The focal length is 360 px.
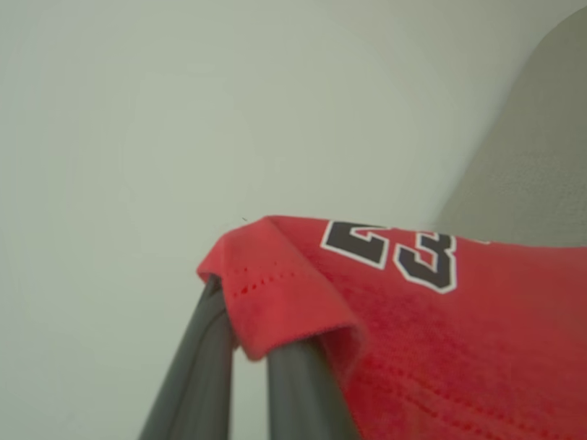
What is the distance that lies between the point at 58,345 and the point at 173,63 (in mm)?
373

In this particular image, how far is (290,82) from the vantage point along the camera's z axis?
518 mm

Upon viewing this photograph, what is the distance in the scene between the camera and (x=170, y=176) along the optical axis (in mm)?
441

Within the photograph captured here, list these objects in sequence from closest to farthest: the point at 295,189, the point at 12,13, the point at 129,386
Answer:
the point at 12,13
the point at 129,386
the point at 295,189

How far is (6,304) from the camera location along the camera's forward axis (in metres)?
0.35

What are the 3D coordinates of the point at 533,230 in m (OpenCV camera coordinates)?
(0.209, 0.010, 0.346)

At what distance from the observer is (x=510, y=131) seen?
47.3 centimetres

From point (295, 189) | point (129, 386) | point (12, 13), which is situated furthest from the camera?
point (295, 189)

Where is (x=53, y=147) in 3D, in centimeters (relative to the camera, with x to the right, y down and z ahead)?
(-27.1, -8.4, 37.0)

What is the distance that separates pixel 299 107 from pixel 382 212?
21.6cm

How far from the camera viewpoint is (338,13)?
545mm

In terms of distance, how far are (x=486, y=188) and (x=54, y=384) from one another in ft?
1.80

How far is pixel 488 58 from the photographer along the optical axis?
67.5cm

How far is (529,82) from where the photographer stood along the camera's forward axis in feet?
1.71

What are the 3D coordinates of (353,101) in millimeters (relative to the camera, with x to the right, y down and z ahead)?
(91, -181, 574)

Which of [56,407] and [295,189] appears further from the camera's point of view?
[295,189]

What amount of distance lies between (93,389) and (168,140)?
1.072ft

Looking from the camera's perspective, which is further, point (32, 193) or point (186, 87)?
point (186, 87)

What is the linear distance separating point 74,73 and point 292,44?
293 millimetres

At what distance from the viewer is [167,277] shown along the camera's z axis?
44.3 centimetres

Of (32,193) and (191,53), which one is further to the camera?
(191,53)

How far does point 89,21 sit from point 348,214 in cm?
43.4

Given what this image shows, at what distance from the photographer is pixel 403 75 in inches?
23.95
